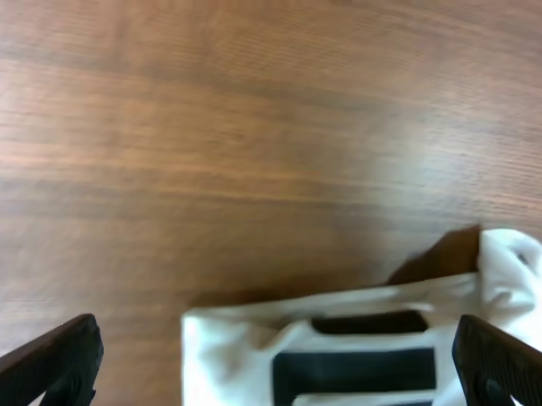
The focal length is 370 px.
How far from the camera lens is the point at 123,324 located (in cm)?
18.7

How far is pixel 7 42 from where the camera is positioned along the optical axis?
0.153 metres

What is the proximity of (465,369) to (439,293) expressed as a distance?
15.9cm

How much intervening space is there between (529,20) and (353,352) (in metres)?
0.226

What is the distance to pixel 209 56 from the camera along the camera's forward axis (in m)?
0.175

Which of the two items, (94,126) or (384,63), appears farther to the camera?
(384,63)

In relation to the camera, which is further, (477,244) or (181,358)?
(477,244)

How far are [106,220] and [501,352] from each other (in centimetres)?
16.4

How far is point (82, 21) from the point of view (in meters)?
0.159

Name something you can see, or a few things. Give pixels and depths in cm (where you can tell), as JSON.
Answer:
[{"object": "folded white T-shirt", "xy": [370, 340]}, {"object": "table", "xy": [202, 135], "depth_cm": 18.1}]

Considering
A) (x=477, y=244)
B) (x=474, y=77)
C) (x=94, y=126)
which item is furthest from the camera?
(x=477, y=244)

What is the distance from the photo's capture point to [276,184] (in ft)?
0.642

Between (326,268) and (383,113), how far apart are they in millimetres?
95

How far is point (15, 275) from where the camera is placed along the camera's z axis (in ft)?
0.556

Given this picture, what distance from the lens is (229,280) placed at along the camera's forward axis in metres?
0.199

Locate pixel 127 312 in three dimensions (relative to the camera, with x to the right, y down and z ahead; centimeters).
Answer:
(-7.3, 5.6, 18.7)

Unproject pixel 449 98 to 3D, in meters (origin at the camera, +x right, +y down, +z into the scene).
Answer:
(0.107, -0.063, 0.216)

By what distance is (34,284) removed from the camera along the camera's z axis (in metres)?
0.172
